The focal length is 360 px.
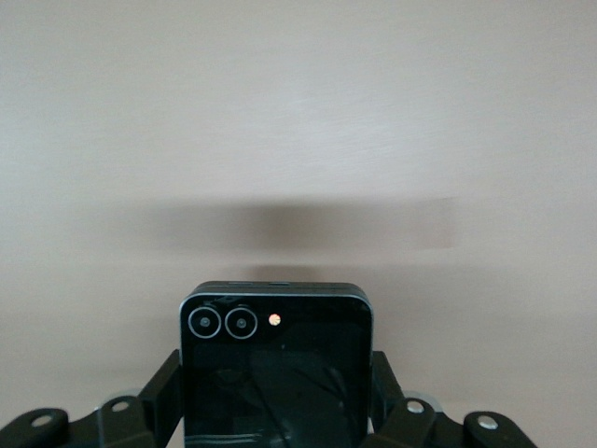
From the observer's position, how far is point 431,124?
203 mm

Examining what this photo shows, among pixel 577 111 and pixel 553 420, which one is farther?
pixel 553 420

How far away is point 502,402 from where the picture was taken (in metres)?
0.225

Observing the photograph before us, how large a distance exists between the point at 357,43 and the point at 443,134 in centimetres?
7.0

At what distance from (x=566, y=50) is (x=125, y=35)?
0.798 ft

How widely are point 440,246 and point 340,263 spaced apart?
0.059 metres

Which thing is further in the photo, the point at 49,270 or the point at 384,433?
the point at 49,270

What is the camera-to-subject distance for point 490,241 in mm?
211

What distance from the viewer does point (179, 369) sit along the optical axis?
0.138m

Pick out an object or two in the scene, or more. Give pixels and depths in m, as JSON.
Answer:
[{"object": "small squarish black phone", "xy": [276, 369], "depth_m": 0.131}]

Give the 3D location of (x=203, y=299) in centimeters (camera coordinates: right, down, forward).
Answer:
(-3.4, 2.5, 12.6)

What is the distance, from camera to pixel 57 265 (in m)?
0.217

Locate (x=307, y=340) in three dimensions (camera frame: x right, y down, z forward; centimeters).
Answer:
(0.2, 4.0, 13.0)

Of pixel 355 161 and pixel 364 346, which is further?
pixel 355 161

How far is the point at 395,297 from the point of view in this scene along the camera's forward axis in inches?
8.52

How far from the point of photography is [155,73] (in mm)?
201

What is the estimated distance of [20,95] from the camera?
0.204m

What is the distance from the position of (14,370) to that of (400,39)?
305 mm
